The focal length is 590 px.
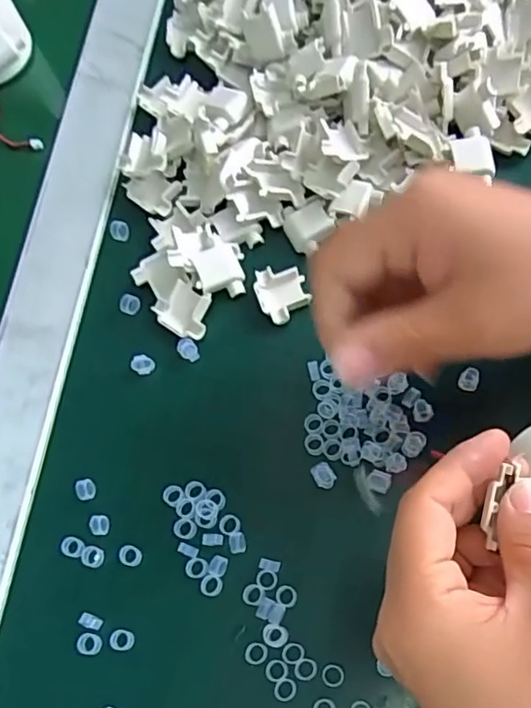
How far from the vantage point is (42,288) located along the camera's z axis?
0.347 m

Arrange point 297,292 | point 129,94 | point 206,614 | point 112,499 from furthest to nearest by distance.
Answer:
point 129,94 → point 297,292 → point 112,499 → point 206,614

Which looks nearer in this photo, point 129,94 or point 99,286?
point 99,286

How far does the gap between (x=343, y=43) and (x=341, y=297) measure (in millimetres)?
190

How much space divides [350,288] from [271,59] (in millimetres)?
205

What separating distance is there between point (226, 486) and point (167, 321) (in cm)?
9.2

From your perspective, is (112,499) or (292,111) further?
(292,111)

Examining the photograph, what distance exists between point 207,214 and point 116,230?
0.050m

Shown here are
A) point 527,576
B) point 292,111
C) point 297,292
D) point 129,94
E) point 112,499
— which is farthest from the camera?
point 129,94

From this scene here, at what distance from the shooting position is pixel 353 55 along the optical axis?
0.351 metres

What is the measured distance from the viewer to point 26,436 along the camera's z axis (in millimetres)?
309

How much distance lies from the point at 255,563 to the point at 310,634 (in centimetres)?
4.0

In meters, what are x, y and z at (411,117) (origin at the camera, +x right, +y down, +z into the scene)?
(0.077, -0.109, 0.326)

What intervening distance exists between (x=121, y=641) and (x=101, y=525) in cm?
5.3

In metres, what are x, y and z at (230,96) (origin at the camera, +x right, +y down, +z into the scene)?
(-0.013, -0.124, 0.363)

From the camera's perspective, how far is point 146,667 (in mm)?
240

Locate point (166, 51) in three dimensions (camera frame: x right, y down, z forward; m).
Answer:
(-0.049, -0.159, 0.406)

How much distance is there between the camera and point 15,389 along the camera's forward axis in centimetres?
32.2

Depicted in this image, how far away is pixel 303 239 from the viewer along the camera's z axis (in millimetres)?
323

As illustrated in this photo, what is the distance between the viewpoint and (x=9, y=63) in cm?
40.2

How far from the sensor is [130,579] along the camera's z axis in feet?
0.853

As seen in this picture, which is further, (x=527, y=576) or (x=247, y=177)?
(x=247, y=177)

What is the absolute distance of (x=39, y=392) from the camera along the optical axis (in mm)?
318
